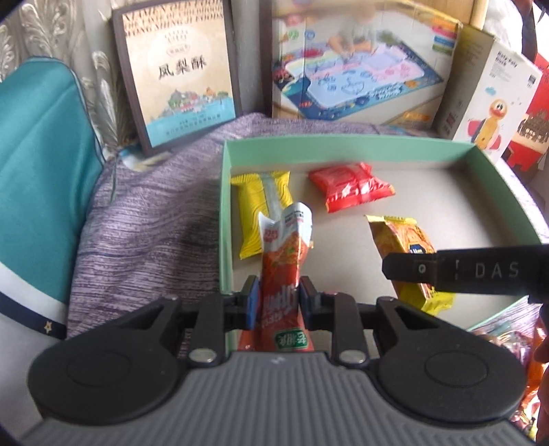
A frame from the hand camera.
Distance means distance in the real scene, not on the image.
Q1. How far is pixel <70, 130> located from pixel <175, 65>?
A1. 17.7 centimeters

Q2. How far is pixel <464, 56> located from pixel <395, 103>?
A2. 16.6 centimeters

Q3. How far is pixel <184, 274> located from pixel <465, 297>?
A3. 29.5 centimeters

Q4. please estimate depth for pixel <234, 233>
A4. 25.4 centimeters

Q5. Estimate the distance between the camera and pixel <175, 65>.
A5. 28.0 centimeters

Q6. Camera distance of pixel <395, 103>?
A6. 37.1 centimeters

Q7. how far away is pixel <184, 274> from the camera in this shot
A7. 22.9 centimeters

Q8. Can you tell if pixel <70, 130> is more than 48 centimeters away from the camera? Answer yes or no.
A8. no

